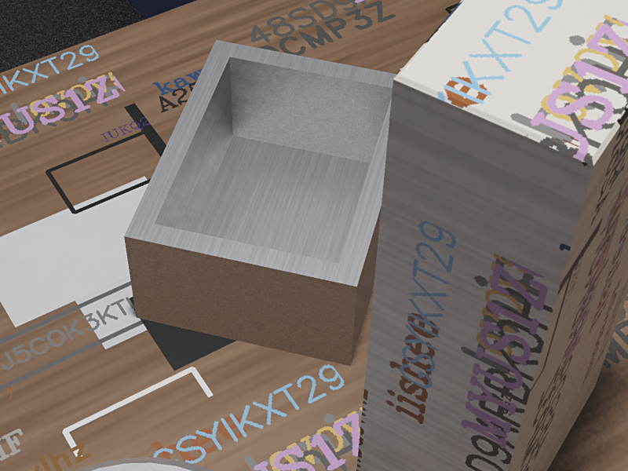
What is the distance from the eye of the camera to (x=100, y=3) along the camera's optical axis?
5.794 feet

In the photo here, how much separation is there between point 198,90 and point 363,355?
0.10 m

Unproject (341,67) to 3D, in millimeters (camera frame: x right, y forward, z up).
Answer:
(9, 417, 56)

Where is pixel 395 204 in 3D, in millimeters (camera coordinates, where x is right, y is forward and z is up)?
(16, 241, 6)

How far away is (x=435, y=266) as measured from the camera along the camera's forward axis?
0.25 metres

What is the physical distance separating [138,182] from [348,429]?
0.12 meters

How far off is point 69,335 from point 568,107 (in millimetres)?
224

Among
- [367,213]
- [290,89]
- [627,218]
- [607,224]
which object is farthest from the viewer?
[290,89]

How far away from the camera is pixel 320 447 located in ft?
1.21

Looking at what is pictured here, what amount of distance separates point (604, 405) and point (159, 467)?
141 millimetres

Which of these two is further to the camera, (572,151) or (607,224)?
(607,224)

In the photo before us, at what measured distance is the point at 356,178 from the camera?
0.44 meters

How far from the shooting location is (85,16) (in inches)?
68.78

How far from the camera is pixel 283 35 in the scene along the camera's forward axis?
1.602ft

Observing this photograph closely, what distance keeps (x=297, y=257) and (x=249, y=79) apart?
87 mm

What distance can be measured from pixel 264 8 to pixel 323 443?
0.20 metres

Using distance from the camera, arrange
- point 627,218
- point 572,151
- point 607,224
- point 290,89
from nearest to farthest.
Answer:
point 572,151 → point 607,224 → point 627,218 → point 290,89

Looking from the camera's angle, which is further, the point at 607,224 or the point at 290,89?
the point at 290,89

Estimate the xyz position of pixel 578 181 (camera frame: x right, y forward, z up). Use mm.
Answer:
(44, 210, 9)

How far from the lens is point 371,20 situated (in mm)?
496

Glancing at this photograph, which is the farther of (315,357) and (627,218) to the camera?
(315,357)

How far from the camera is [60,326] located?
1.301ft

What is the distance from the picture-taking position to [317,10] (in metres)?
0.50
